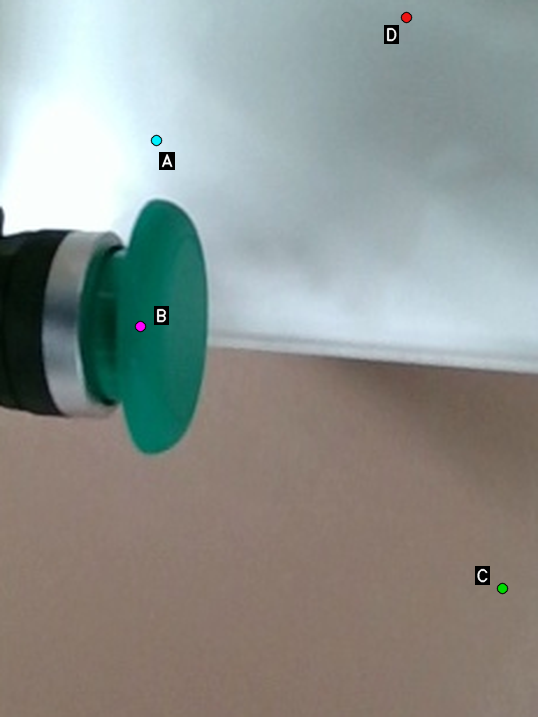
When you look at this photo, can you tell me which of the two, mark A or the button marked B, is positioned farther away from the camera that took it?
Mark A
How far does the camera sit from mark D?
0.249 meters
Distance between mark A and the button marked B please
0.142 meters
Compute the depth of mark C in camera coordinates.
0.348 meters
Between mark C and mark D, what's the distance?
0.214 meters
